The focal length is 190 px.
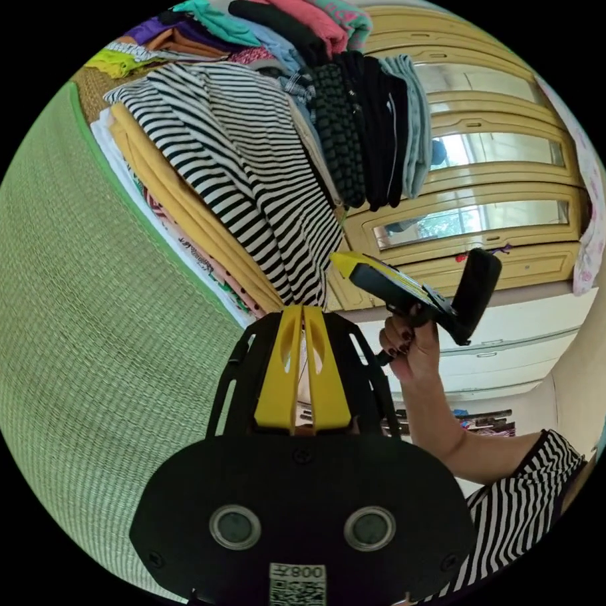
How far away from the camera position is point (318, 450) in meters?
0.04

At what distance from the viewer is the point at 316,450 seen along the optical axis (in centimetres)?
4.5

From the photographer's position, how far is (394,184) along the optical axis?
0.29 m

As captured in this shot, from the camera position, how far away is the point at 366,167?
275 millimetres
